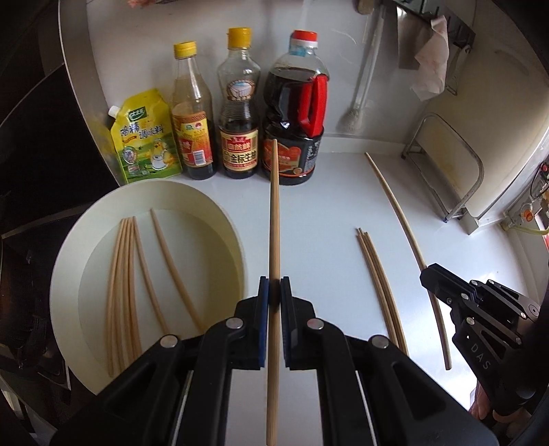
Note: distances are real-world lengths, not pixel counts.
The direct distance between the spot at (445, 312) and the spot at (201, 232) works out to 0.42 m.
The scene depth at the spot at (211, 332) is 0.07 m.
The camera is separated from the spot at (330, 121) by 0.38 m.
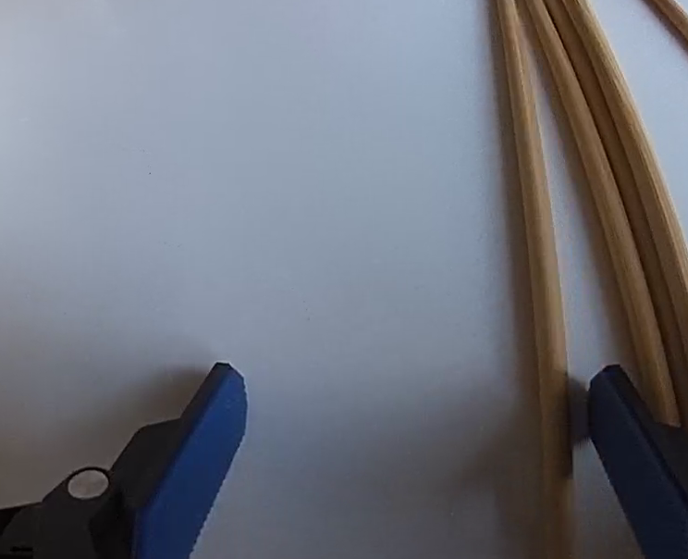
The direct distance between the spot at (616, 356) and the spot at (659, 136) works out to 0.06 m.
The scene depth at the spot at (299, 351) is 0.13 m.
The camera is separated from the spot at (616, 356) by 0.12 m.
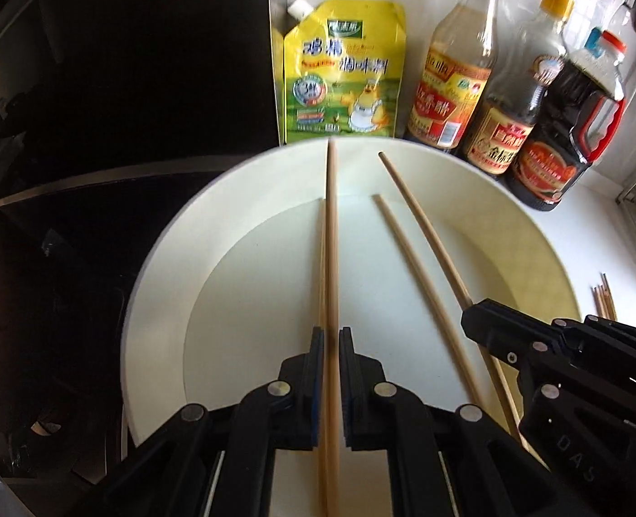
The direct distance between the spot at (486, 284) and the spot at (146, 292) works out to 0.24 m.
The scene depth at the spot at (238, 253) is 0.20 m.
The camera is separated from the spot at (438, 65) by 0.19 m.
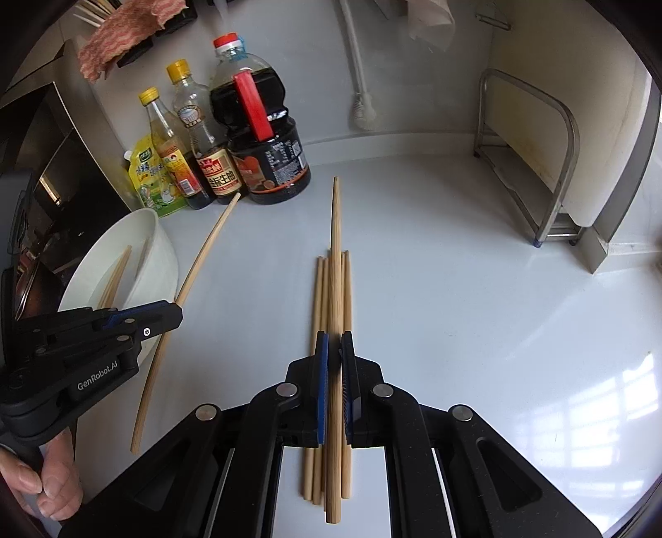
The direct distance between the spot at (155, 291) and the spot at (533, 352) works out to 0.39 m.
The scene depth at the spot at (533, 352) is 0.17 m.
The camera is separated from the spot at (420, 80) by 0.27 m.
